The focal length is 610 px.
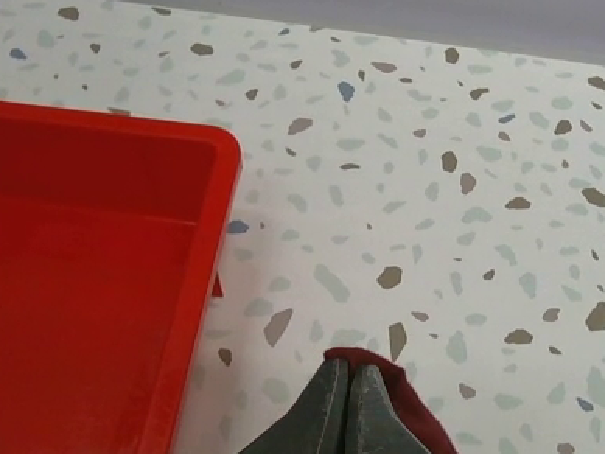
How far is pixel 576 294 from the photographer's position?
0.384m

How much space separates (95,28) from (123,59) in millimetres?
45

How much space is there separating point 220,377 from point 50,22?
34.6 centimetres

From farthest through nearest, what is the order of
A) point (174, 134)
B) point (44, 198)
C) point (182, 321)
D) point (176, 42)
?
1. point (176, 42)
2. point (44, 198)
3. point (174, 134)
4. point (182, 321)

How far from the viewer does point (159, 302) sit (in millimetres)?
382

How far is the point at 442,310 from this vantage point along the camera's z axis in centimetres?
37.9

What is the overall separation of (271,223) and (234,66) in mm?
157

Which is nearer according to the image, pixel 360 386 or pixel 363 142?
pixel 360 386

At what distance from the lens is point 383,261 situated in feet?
1.314

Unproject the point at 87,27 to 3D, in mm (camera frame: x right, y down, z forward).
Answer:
(-172, -161, 533)

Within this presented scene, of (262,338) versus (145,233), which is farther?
(145,233)

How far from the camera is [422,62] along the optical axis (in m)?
0.512

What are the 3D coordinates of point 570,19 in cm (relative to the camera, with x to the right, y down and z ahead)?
(23.6, -18.4, 52.3)

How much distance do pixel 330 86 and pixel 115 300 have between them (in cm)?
23.6

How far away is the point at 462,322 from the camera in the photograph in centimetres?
37.4

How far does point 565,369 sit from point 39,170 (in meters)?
0.347

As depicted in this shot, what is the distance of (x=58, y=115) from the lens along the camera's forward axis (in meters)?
0.366

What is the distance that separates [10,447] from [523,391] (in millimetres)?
288

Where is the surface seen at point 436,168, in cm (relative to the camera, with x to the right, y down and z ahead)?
(10.0, -4.3, 44.6)

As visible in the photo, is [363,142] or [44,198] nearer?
[44,198]

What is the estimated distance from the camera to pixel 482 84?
49.8 cm

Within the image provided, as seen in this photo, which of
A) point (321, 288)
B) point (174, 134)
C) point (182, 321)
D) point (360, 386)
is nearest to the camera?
point (360, 386)

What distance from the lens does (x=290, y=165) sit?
1.470ft
